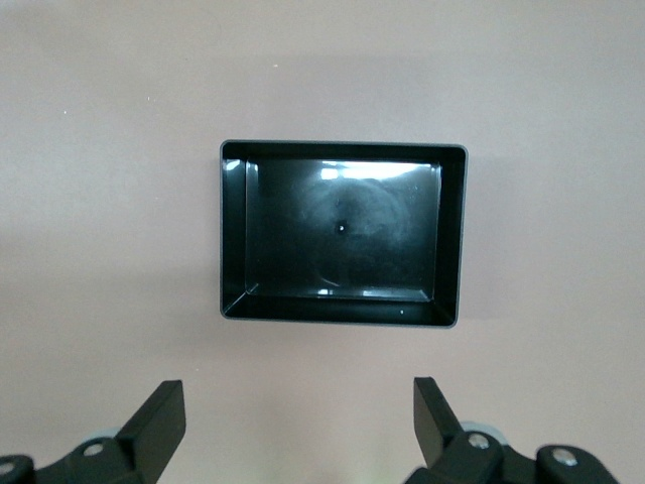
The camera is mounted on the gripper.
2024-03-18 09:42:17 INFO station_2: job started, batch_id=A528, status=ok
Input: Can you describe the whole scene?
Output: A shiny black open container with a rectangular shape rests on a plain, light beige surface, and it looks empty. Light reflects off its inside. Two black gripper fingers are visible at the lower left and lower right.
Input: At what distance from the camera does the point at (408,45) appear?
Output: 57.5 cm
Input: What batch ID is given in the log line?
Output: The batch ID is A528.
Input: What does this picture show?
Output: An empty black rectangular tray sits on a plain pale surface, with two dark gripper fingers reaching in from the bottom of the picture.
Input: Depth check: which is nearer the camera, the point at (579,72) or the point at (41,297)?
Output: the point at (579,72)
